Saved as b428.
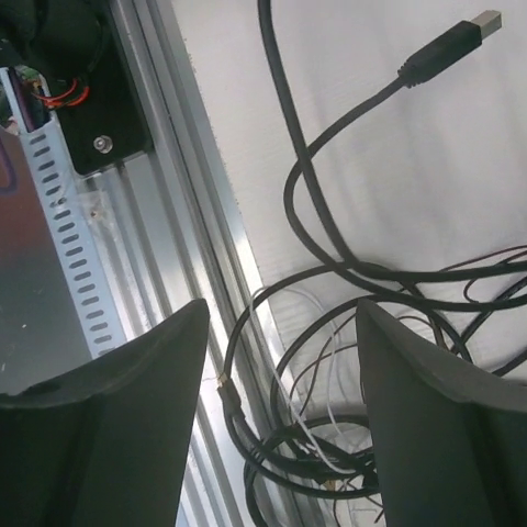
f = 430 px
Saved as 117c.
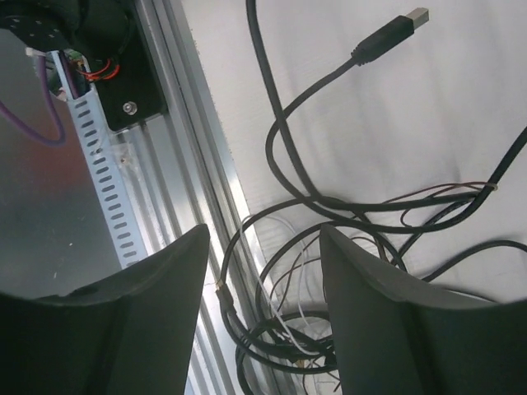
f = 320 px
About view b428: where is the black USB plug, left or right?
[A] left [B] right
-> [B]
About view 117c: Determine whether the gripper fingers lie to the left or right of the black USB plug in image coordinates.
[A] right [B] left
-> [B]
